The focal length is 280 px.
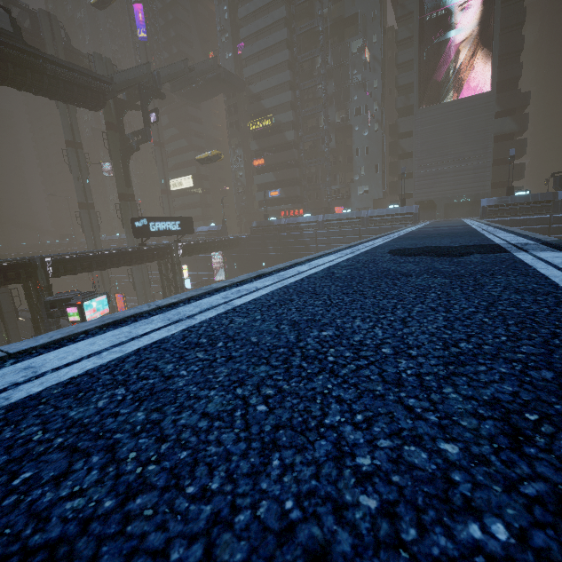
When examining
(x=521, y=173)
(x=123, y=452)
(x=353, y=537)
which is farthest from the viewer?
(x=521, y=173)

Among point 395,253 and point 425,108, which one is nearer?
point 395,253

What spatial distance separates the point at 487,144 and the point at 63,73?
48.9 metres

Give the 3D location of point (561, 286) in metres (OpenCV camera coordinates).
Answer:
(2.62, 0.05, 2.66)

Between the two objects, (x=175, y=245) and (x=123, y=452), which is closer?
(x=123, y=452)

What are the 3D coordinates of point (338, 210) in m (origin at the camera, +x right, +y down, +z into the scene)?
(10.03, -12.18, 49.52)

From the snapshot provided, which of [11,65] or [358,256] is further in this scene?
[11,65]

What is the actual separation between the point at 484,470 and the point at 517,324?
1.43 meters

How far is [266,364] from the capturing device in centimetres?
160

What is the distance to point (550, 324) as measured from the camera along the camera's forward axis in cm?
183

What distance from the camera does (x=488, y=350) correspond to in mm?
1556

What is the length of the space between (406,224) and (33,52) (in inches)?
1586

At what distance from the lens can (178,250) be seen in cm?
3565

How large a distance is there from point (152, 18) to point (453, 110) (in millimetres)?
64777

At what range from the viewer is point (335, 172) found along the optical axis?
1969 inches

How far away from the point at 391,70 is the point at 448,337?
2590 inches

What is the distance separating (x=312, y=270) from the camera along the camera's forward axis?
479cm

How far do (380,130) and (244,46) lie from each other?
2833 centimetres

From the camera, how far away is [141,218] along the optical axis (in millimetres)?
28343

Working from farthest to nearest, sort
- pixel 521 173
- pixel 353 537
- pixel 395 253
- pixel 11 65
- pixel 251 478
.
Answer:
pixel 521 173 > pixel 11 65 > pixel 395 253 > pixel 251 478 > pixel 353 537

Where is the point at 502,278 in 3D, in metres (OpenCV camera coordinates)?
(2.46, -0.03, 3.15)

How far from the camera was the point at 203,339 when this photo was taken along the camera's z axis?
2060 mm

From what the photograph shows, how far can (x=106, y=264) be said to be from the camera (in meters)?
28.0
